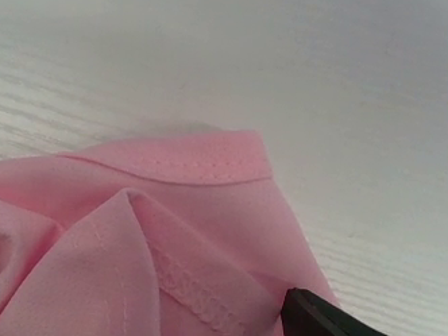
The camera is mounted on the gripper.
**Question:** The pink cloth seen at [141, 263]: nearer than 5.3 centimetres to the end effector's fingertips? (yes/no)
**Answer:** yes

